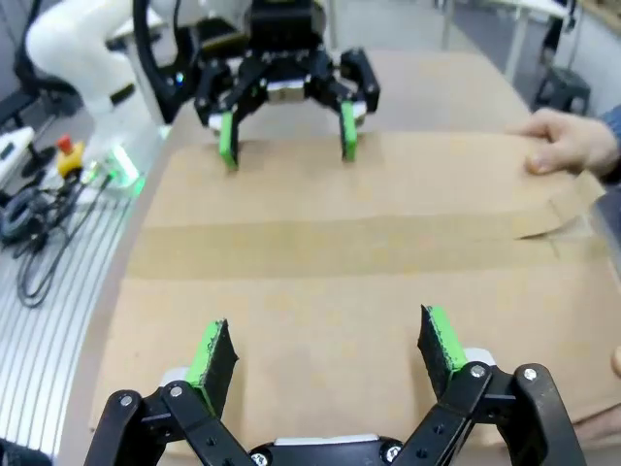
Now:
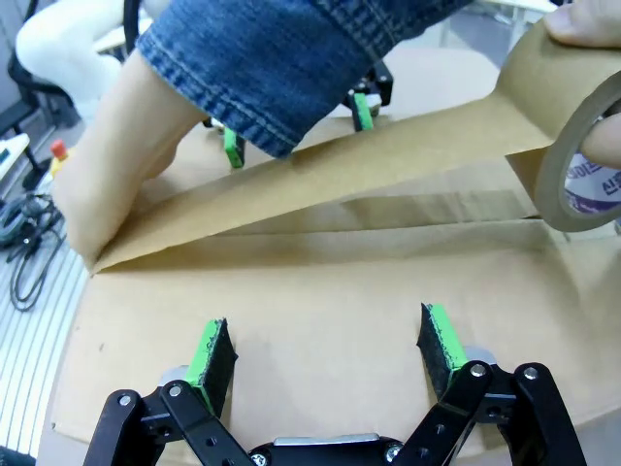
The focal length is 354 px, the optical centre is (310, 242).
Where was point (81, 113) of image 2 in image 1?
[90, 110]
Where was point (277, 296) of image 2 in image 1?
[307, 310]
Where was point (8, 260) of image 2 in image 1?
[14, 256]
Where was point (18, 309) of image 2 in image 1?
[26, 305]
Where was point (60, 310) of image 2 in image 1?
[70, 306]
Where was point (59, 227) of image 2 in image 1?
[66, 223]
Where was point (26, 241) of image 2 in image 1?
[33, 236]
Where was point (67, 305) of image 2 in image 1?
[77, 301]
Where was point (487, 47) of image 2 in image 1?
[489, 44]
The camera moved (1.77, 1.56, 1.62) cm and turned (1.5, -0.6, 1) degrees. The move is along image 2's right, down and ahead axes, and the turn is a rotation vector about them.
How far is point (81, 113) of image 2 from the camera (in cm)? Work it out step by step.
Same point in image 1: (90, 110)
Lens distortion: too large to triangulate
Estimated depth ≈ 50.5 cm
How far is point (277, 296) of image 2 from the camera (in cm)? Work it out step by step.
Same point in image 1: (307, 310)
Lens distortion: small
Without the rotation = (307, 310) rotated by (-1.5, 0.6, -1) degrees = (312, 320)
Parallax in x = 312 − 277 = 35 px
Pixels from centre = 312 − 310 = 2 px
Depth = (focal length × move right − pixels from centre × move ahead) / parallax = (354 × 1.77 − 2 × 1.62) / 35 = (626.58 − 3.24) / 35 = 623.34 / 35 = 17.8 cm
